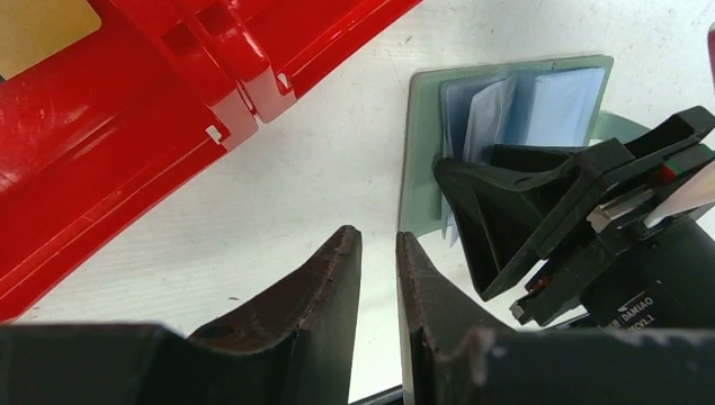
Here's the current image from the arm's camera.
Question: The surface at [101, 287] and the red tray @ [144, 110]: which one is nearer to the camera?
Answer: the red tray @ [144, 110]

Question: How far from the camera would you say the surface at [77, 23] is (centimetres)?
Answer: about 16.5 centimetres

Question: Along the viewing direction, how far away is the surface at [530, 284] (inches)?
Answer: about 8.8 inches

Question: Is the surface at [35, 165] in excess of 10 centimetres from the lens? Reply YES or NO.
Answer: YES

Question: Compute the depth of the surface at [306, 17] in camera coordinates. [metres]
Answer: about 0.179 metres

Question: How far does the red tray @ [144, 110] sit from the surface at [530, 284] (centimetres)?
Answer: about 18.0 centimetres

